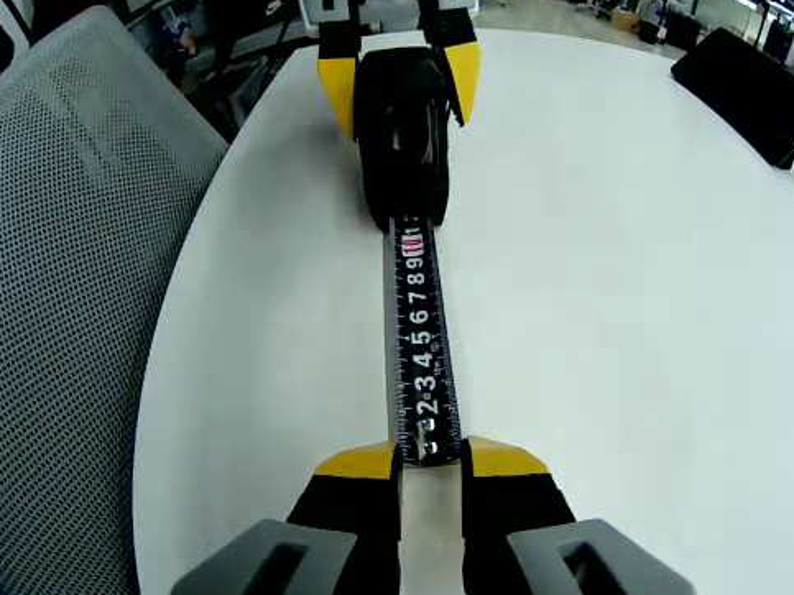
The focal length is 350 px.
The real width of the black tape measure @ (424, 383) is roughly 0.9 inches.
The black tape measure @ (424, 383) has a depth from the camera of 5.3 inches.
